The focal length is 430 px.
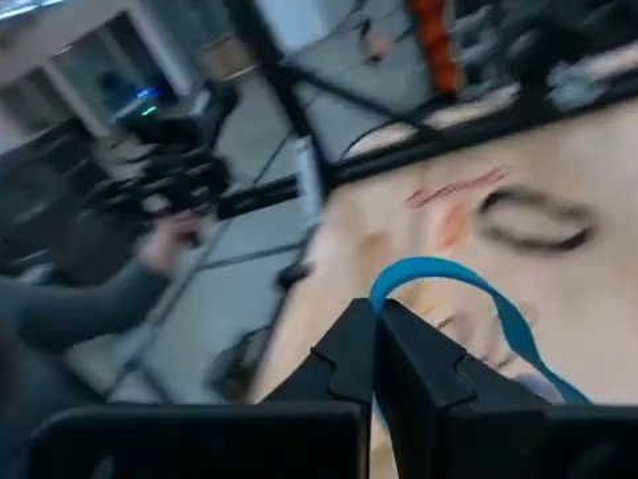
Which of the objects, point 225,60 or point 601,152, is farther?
point 225,60

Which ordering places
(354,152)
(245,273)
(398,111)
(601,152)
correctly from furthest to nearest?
(245,273)
(354,152)
(398,111)
(601,152)

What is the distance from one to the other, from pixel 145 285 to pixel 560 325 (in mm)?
681

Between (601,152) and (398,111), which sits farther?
(398,111)

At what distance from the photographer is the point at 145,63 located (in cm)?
484.3

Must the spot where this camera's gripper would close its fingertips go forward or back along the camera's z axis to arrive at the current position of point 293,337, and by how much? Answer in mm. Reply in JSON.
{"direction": "forward", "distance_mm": 416}

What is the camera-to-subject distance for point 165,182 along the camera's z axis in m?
0.711

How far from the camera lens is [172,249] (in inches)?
29.94

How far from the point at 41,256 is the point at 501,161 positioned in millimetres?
2946

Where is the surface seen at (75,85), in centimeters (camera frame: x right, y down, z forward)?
(-256.1, -161.2, 458.2)

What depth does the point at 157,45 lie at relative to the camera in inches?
190.76

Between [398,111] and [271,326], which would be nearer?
[271,326]

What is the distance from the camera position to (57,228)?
2889 mm

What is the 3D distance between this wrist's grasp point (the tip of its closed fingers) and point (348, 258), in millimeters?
490

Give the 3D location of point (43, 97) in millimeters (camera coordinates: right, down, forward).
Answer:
(-2834, -1454, 4487)

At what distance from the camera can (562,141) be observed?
576mm

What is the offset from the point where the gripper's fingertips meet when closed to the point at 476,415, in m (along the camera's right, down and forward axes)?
(0.005, 0.002, -0.057)

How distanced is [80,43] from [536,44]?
5.230m

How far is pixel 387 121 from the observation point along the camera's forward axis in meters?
0.689

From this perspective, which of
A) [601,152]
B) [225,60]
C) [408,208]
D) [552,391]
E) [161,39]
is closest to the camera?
[552,391]

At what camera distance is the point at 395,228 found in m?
0.601

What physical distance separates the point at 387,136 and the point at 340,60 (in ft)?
11.648

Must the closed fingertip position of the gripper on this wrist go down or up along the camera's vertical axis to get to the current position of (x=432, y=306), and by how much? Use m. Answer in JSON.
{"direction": "down", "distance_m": 0.052}

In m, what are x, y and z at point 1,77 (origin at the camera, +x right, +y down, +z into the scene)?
(-3.126, -1.592, 4.317)

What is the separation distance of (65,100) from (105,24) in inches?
35.33

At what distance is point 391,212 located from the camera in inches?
25.24

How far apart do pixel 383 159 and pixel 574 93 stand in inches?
11.90
